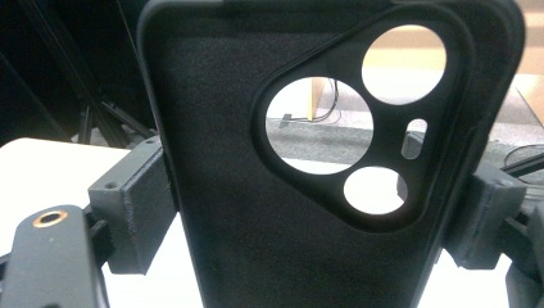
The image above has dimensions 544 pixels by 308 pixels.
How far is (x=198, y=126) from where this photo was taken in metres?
0.07

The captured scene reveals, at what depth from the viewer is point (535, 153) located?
1278mm

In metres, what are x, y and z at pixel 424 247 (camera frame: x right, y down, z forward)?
(0.043, 0.026, 0.078)

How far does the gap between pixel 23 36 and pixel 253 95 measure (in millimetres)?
1499

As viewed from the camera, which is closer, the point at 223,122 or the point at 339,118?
the point at 223,122

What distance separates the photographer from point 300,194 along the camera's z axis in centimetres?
7.5

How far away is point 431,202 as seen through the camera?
2.85 inches

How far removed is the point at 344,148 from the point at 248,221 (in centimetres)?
134.2

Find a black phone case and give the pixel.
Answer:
[308, 159]

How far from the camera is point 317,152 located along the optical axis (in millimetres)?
1373

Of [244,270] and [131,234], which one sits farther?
[244,270]

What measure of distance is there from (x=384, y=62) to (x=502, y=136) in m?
0.73

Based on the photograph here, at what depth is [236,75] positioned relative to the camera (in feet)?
0.21

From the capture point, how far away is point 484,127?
6.2cm

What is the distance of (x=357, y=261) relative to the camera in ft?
0.27

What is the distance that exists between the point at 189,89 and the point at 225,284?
6.5 cm

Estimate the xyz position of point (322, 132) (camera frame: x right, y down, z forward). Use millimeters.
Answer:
(270, -111, 1478)

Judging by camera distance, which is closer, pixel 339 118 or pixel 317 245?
pixel 317 245
